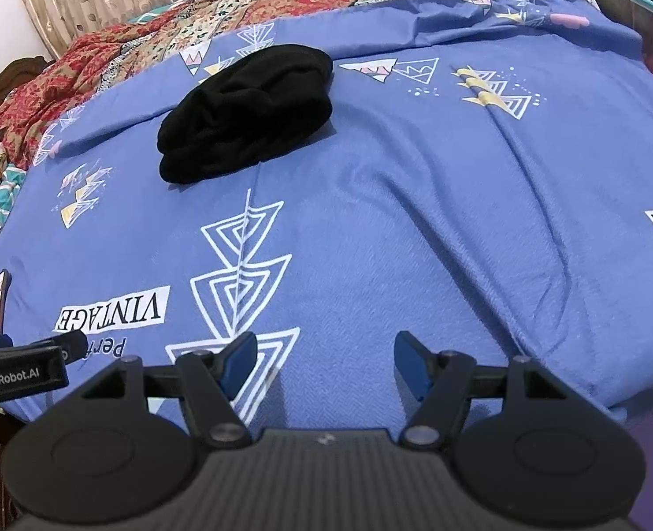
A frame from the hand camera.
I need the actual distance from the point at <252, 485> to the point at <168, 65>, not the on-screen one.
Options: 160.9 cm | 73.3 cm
73.3 cm

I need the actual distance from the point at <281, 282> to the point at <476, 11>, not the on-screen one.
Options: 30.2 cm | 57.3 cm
57.3 cm

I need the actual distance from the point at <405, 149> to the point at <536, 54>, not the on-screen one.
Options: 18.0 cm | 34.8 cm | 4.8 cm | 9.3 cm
34.8 cm

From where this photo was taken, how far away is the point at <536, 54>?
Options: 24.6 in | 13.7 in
13.7 in

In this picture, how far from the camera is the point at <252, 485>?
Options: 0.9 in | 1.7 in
1.7 in

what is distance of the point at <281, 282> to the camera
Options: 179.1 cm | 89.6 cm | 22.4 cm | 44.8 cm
22.4 cm

